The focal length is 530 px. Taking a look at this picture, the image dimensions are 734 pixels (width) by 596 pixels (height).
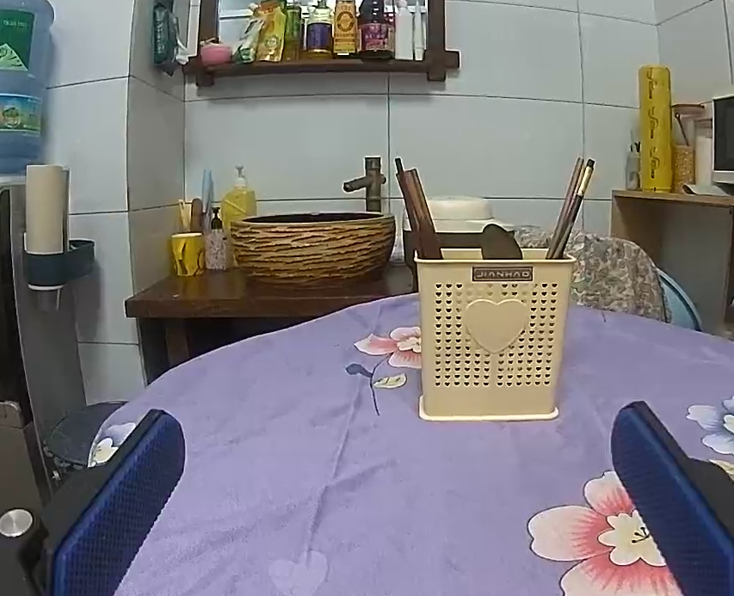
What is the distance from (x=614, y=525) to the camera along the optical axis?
30.5cm

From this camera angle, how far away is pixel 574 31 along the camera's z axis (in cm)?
138.3

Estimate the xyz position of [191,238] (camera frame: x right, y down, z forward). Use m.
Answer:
(-0.453, -0.147, 1.301)

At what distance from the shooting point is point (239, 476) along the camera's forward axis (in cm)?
39.0

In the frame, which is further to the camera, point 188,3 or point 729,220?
point 188,3

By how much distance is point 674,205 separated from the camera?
1.415 m

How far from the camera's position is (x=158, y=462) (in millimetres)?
100

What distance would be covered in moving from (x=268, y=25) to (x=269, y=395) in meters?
1.131

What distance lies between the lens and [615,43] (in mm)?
1391

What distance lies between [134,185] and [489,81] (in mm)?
1014

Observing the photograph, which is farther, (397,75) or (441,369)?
(397,75)

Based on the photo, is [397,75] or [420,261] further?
[397,75]

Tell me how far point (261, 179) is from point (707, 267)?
1304mm

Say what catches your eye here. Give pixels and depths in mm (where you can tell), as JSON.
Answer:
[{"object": "mirror shelf", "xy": [323, 60]}, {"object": "woven-look basin", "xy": [315, 245], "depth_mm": 1062}]

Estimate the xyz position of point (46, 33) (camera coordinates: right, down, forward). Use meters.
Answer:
(-0.710, -0.554, 0.882)

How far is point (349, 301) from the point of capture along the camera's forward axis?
1046 millimetres

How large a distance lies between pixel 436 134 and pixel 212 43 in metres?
0.690

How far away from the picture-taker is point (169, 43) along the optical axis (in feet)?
3.602
